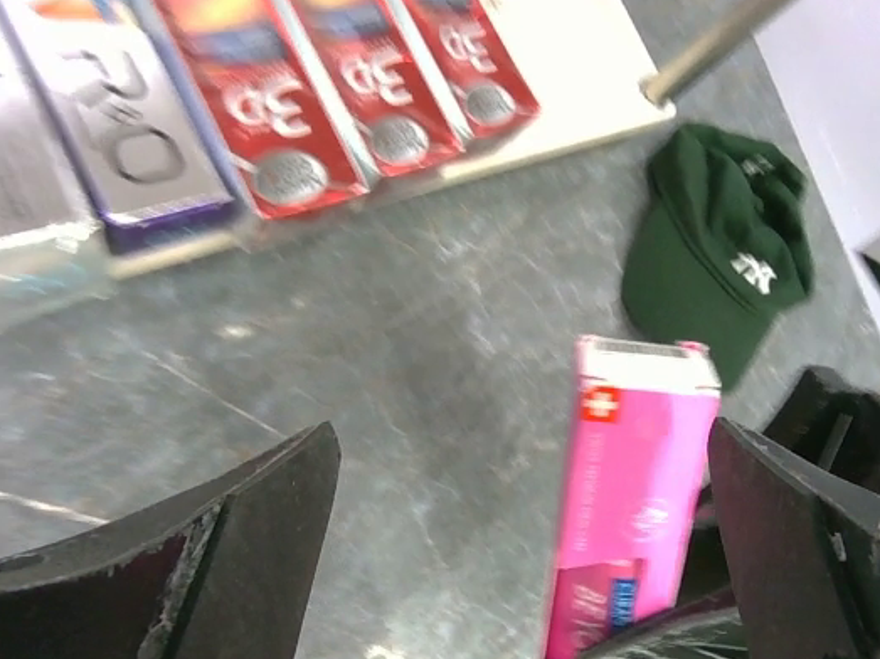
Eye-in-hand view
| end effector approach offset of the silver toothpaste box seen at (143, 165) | 15.2 cm |
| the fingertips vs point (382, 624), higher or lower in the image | Higher |
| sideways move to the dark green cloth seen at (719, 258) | Right: 15.3 cm |
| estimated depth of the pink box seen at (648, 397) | 17.3 cm |
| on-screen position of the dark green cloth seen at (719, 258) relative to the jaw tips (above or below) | Above |
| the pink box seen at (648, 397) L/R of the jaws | Right |
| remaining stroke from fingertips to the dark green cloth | 31.5 cm |
